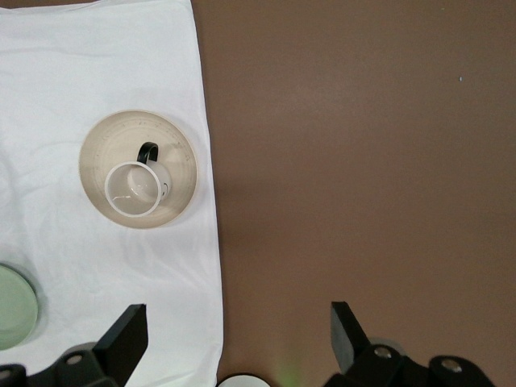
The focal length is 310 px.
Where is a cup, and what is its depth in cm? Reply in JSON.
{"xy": [139, 185], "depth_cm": 60.8}
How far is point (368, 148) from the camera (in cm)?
60.0
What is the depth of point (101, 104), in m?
0.585
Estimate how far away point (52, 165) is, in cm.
60.8
